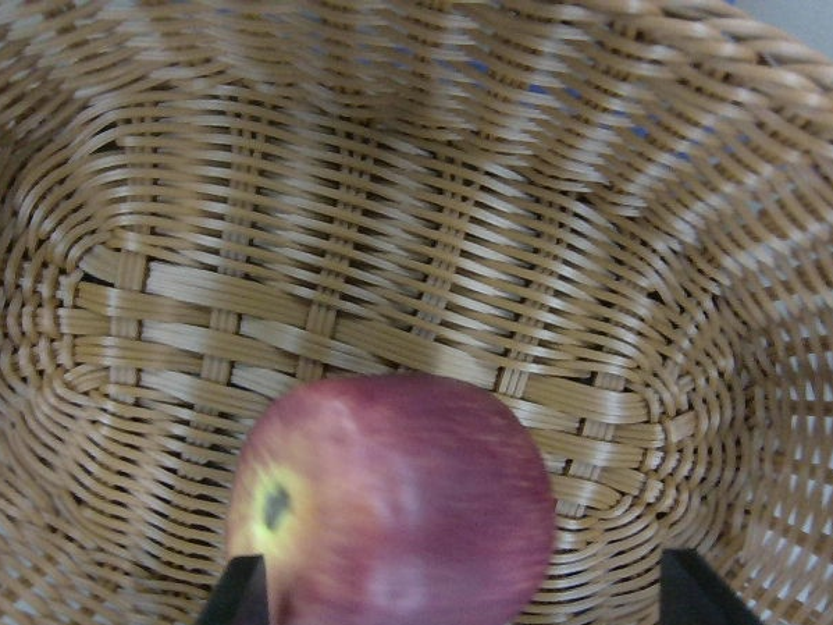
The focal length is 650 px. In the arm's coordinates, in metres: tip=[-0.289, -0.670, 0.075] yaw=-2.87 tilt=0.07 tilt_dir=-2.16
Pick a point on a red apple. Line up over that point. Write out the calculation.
Red apple: at (395, 522)
Spot straight below the gripper: (459, 567)
Gap right in the picture ≈ -0.016 m
Gap up in the picture ≈ 0.014 m
Picture right, in the arm's axes = (cos(yaw), sin(yaw)) = (cos(-2.87), sin(-2.87)) = (-0.963, -0.268)
Picture up, in the arm's axes = (-sin(yaw), cos(yaw)) = (0.268, -0.963)
Move = gap right × picture right + gap up × picture up = -0.016 × (-0.963, -0.268) + 0.014 × (0.268, -0.963) = (0.019, -0.009) m
Goal = tip + move = (-0.289, -0.670) + (0.019, -0.009) = (-0.270, -0.679) m
Distance to move = √(0.019² + (-0.009)²) = 0.021 m
Lined up before the move (within 0.02 m)? 0.021 ≥ 0.02, so no
